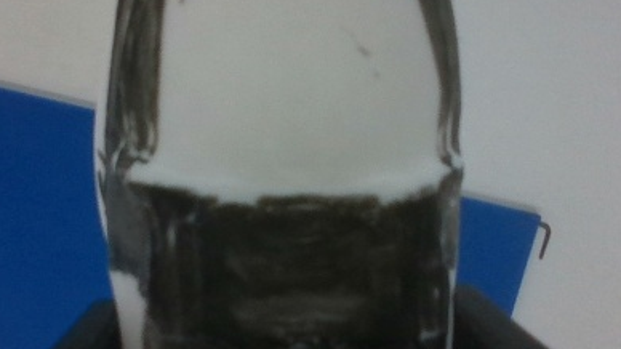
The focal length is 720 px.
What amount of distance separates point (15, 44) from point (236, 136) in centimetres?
13.7

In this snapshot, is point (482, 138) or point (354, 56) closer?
point (354, 56)

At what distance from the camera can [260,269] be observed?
8.4 centimetres

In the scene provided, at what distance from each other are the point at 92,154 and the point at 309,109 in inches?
5.38

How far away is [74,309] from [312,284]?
0.150 m

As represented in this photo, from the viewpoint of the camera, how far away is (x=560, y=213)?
0.241 meters

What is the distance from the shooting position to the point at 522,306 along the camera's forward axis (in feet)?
0.798

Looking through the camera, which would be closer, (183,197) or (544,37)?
(183,197)

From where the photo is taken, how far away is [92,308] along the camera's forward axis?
0.111 meters

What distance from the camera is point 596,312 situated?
25.0 centimetres

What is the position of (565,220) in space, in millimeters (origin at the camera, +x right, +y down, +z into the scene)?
(83, 15, 242)

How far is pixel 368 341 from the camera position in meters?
0.086

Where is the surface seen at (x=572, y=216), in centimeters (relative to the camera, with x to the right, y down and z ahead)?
(8.5, 1.4, 24.2)

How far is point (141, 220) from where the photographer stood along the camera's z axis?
0.280ft

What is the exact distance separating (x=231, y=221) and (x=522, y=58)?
17.0 cm

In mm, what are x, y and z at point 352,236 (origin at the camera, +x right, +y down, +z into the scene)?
(5, 7, 86)

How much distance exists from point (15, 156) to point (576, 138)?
173 millimetres

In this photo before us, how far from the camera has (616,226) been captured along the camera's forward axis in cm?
24.6

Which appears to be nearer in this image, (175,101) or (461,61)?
(175,101)

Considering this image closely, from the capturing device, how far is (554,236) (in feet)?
0.794
